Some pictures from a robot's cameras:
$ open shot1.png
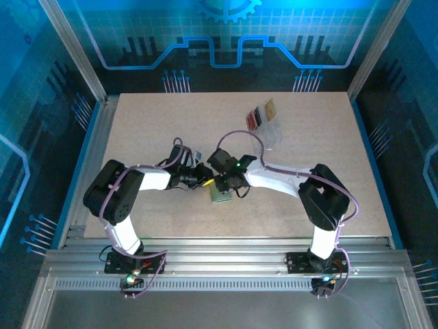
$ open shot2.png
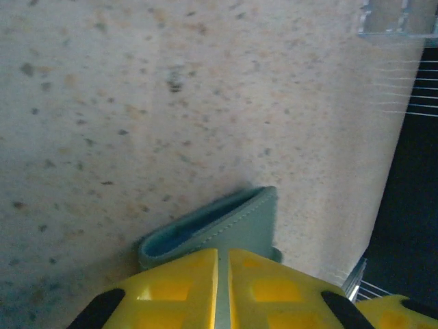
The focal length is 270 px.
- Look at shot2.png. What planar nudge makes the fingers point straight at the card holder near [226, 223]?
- right by 0.1cm, up by 0.8cm
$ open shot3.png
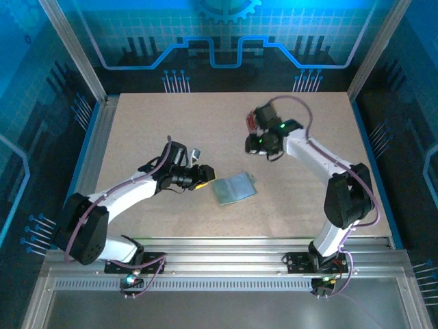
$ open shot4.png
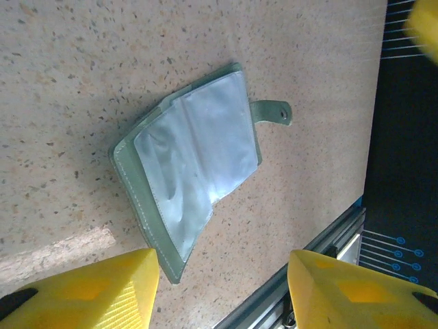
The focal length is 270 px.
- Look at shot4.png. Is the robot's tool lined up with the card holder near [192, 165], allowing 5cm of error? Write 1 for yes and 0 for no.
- 1
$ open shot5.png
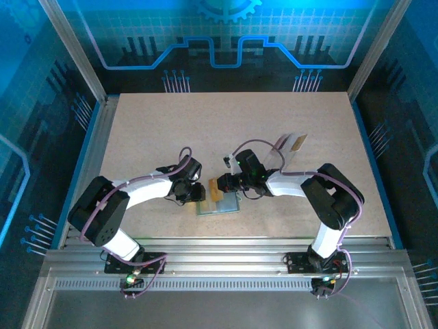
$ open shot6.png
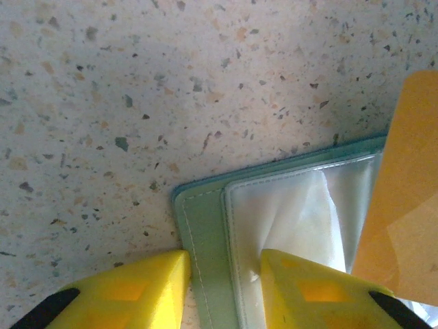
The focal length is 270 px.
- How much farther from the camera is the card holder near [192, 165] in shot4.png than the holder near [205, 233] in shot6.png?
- 10.6cm
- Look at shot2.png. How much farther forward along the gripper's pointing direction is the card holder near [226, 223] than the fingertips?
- about 1.1cm
